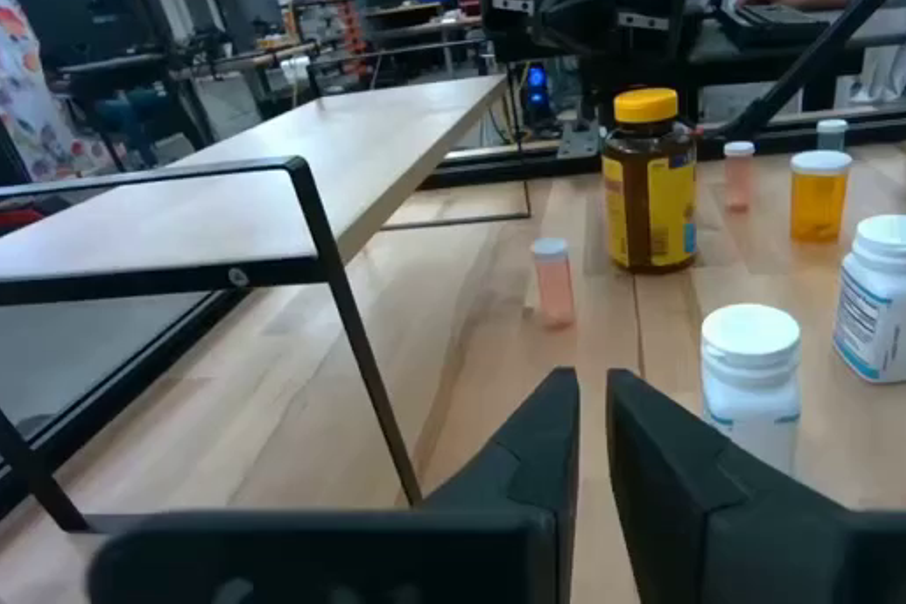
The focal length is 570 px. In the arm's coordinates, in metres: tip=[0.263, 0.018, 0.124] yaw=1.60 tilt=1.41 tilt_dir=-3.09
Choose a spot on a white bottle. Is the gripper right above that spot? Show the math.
White bottle: at (892, 286)
Going straight down, the gripper lands: below the picture
Error right in the picture: about 0.164 m
Error up in the picture: about 0.178 m
Picture right, in the arm's axes = (cos(yaw), sin(yaw)) = (cos(1.60), sin(1.60)) = (-0.029, 1.000)
Picture up, in the arm's axes = (-sin(yaw), cos(yaw)) = (-1.000, -0.029)
Move = error right * picture right + error up * picture up = 0.164 * (-0.029, 1.000) + 0.178 * (-1.000, -0.029) = (-0.183, 0.159) m
New position = tip + move = (0.263, 0.018) + (-0.183, 0.159) = (0.080, 0.177) m
Distance to move = sqrt((-0.183)^2 + 0.159^2) = 0.242 m
Lined up (within 0.02 m)? 0.242 >= 0.02, so no
